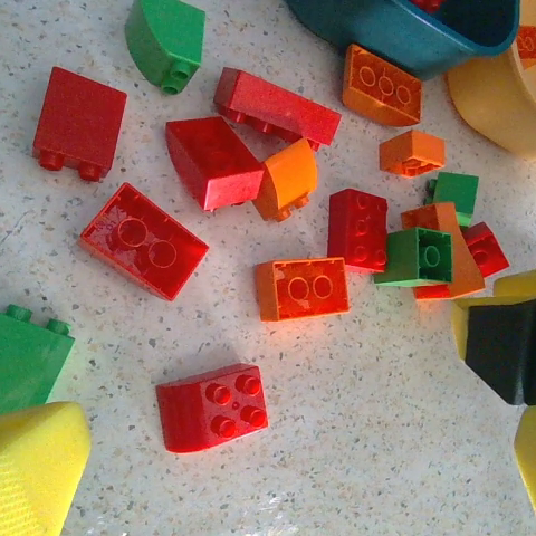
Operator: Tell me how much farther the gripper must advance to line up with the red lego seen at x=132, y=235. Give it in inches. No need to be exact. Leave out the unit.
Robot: 4
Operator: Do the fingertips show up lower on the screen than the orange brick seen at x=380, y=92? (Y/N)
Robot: Y.
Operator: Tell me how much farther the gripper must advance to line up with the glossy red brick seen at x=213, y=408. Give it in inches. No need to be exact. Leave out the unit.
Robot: 3
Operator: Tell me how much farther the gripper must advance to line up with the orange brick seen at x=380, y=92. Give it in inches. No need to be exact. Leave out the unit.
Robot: 9
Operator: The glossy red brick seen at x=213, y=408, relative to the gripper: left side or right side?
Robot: left
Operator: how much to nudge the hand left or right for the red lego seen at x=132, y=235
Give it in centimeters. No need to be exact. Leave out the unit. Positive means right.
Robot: -7
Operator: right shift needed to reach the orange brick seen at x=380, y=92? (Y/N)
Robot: Y.
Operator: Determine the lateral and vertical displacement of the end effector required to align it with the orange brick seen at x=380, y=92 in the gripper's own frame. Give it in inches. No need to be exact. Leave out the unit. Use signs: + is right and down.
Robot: 2, -2
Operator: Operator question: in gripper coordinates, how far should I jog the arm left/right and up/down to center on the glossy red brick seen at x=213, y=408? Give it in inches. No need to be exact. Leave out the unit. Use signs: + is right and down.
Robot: -2, 3
